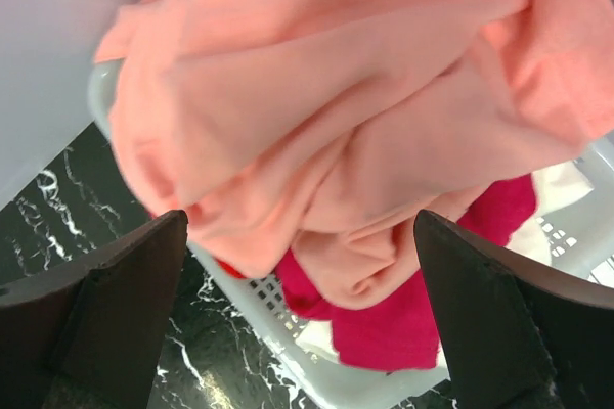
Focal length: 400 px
lateral correction for the white slatted plastic basket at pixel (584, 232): right
the white slatted plastic basket range from camera (m): 0.24
